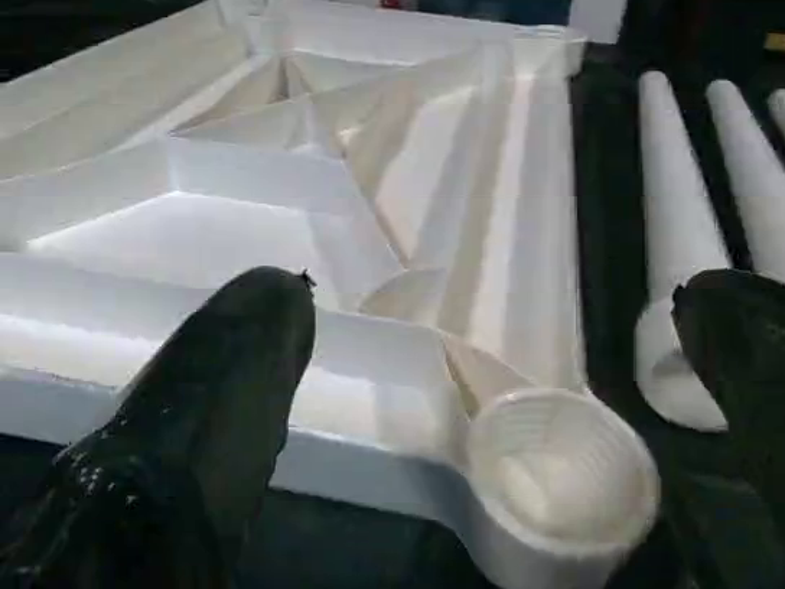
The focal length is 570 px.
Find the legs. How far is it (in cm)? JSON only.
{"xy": [678, 227], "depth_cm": 30.8}
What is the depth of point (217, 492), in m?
0.069
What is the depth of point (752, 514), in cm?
21.6
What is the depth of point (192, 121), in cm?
40.1
